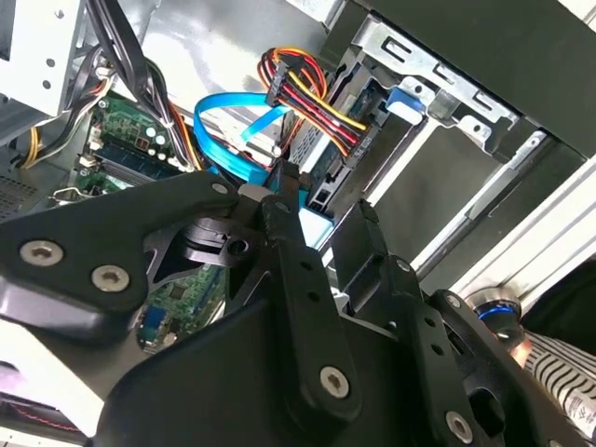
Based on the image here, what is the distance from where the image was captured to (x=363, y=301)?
119 millimetres

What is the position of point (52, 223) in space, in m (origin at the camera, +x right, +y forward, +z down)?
(-0.047, 0.070, 0.000)

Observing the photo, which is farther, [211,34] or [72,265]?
[211,34]

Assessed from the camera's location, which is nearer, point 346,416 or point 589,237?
point 346,416

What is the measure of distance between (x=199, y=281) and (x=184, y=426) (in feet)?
1.240

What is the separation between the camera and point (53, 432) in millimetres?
306

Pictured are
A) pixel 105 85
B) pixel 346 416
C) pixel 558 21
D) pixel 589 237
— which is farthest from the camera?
pixel 589 237

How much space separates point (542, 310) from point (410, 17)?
80.0 cm

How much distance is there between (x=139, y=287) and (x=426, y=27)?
0.435 ft

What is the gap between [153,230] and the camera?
8.2 centimetres

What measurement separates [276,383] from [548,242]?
0.453 m

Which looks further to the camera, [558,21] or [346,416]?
[558,21]

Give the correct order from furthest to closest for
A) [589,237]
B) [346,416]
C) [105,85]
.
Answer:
[589,237], [105,85], [346,416]

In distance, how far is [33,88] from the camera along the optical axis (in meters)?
0.156

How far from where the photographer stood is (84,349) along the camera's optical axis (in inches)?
2.46

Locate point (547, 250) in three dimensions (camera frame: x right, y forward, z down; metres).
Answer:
(0.289, 0.421, 0.033)

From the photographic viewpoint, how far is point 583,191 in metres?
0.378

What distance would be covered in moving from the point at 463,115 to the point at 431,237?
0.216ft

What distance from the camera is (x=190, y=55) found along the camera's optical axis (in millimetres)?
301

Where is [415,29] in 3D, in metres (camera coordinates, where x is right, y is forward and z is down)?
(0.044, 0.136, -0.071)

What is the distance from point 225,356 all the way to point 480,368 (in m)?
0.071

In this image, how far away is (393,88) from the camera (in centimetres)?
16.5

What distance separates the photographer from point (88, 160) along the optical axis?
31.2 centimetres
